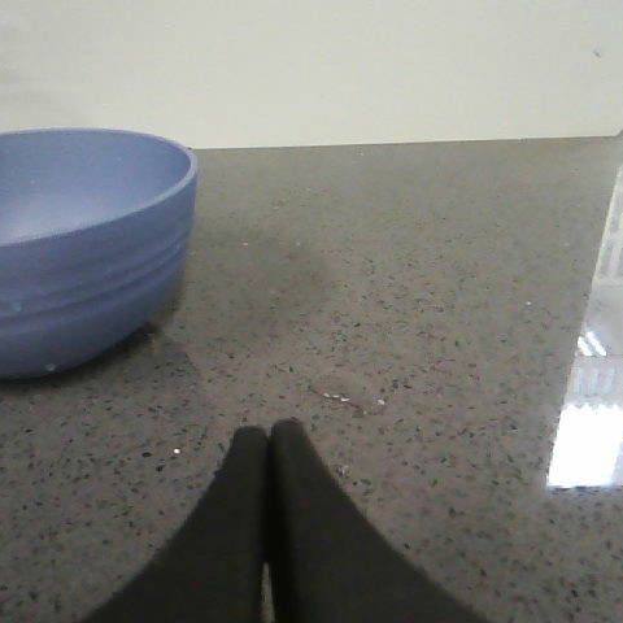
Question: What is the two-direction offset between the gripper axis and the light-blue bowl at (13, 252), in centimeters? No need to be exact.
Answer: Left 8 cm and up 2 cm

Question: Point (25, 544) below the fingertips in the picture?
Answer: Yes

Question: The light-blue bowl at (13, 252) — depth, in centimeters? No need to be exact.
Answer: 19 cm

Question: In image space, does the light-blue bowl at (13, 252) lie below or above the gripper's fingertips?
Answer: Above

